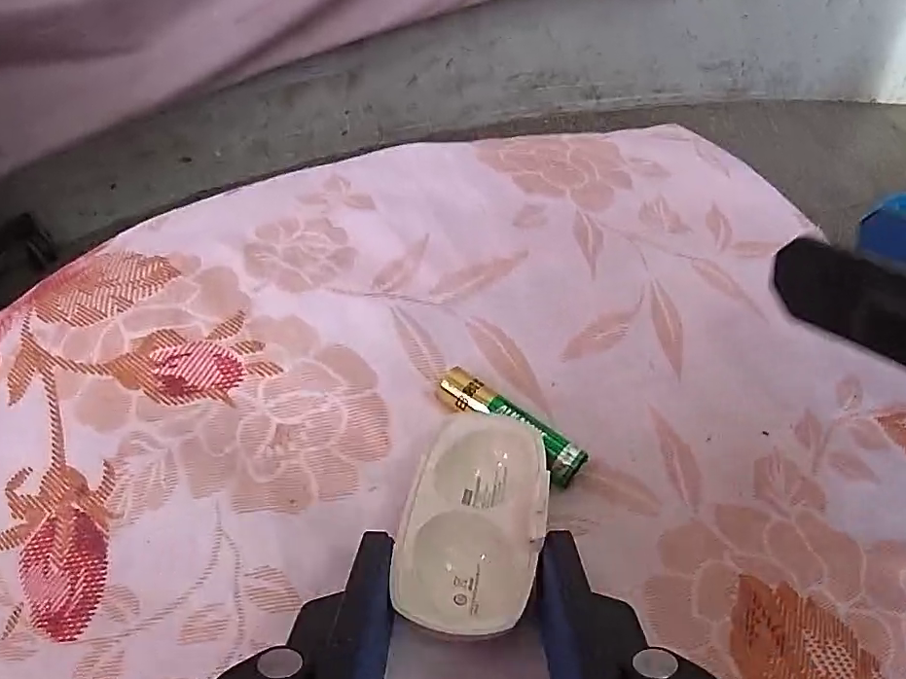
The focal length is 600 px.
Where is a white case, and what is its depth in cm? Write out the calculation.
Position in the image: (472, 525)
Endpoints: (403, 507), (542, 542)
Apparent size = sqrt((542 - 403)^2 + (542 - 507)^2) = 143 px
Physical size ≈ 2.9 cm
Depth = focal length * physical size / apparent size = 600 * 2.9 / 143 = 12.2 cm
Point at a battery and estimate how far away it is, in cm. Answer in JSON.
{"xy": [562, 455], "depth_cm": 13.8}
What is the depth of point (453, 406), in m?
0.151
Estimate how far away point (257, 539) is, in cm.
12.0
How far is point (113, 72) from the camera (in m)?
0.634
